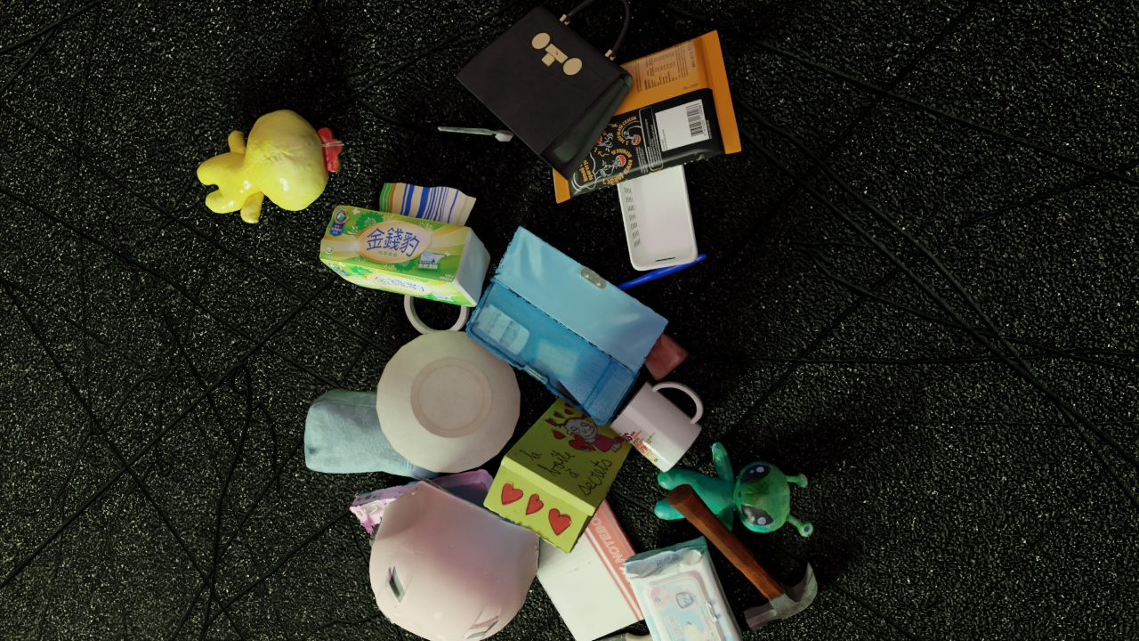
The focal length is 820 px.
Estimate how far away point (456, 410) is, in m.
1.056
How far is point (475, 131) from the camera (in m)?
0.957
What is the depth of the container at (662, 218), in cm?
98.6
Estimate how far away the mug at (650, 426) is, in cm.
102.7
